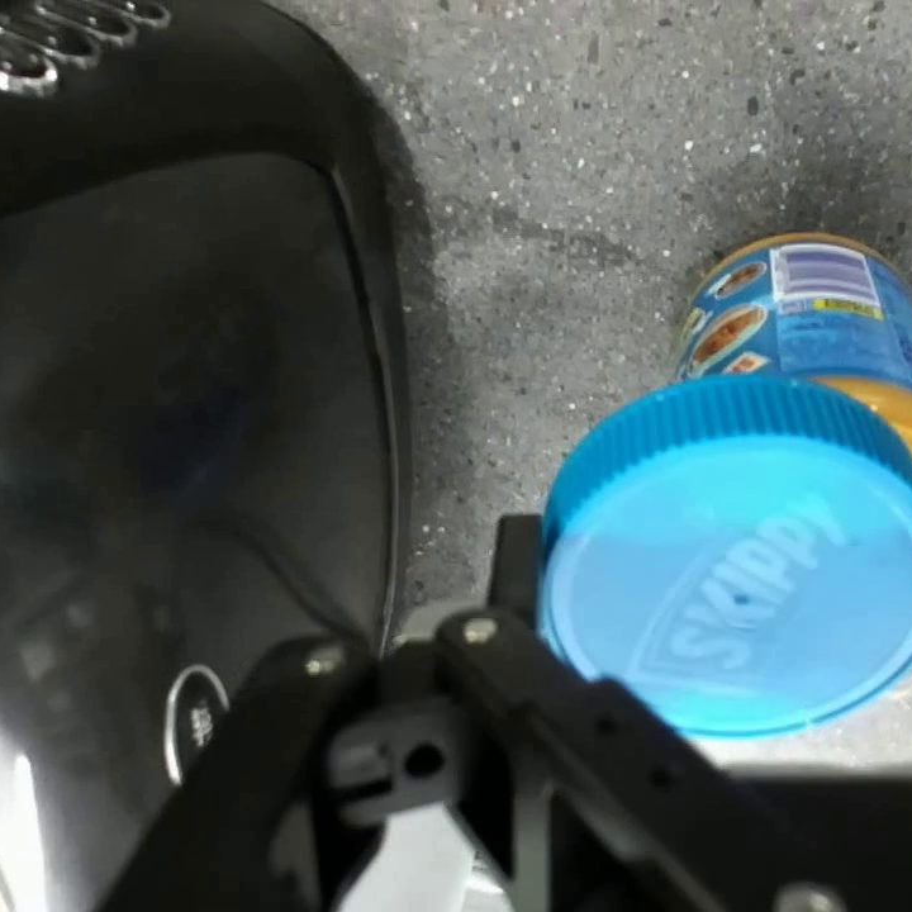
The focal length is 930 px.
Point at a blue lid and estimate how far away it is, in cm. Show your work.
Position in the image: (746, 584)
Endpoints: (745, 375), (745, 736)
Size in the image = 736 - 375 = 361 px
True size ≈ 6.7 cm
Distance from the camera = focal length · true size / size in the image = 930 · 6.7 / 361 = 17.3 cm
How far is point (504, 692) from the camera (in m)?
0.104
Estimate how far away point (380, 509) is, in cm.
30.1
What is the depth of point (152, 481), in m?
0.190
